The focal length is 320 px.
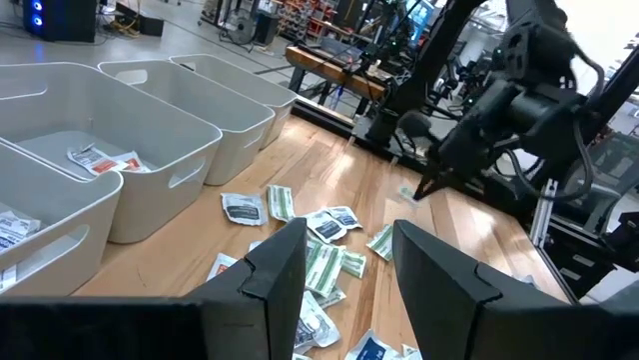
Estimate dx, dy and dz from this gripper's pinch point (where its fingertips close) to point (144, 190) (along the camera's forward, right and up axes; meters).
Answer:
(0.138, -0.147, 0.013)

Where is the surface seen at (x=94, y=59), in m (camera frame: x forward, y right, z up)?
(2.497, -1.780, 0.962)

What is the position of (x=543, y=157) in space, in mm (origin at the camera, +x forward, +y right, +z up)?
(367, 254, 29)

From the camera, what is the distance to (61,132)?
0.359 m

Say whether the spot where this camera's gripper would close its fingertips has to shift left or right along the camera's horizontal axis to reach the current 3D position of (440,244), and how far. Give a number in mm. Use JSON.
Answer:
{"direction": "right", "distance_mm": 21}

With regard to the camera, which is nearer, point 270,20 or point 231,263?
point 231,263

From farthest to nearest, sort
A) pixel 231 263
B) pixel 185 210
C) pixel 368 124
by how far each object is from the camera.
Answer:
pixel 368 124 > pixel 185 210 > pixel 231 263

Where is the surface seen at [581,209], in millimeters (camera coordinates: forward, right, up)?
(1003, 814, -84)

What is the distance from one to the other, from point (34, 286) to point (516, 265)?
23.81 inches

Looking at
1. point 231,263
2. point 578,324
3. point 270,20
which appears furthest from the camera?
point 270,20

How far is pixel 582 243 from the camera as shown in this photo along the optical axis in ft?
2.266

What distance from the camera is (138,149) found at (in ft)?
1.248

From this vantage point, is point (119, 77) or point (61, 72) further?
point (119, 77)

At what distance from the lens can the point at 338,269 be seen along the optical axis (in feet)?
1.135

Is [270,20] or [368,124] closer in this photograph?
[368,124]

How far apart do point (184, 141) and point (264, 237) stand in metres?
0.140

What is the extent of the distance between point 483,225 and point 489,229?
13mm

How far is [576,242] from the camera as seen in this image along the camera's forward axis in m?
0.693

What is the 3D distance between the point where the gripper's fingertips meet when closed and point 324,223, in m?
0.313

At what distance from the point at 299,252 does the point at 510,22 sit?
1.609ft

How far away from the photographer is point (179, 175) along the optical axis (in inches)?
11.54

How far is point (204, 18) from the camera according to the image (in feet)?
13.759

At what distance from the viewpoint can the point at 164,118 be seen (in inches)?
14.14

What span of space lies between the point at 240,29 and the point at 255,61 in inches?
27.46

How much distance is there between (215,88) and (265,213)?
0.721ft

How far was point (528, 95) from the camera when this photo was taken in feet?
1.245

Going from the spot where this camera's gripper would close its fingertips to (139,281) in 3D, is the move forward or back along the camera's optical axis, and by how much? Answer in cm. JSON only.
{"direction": "forward", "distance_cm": 14.1}
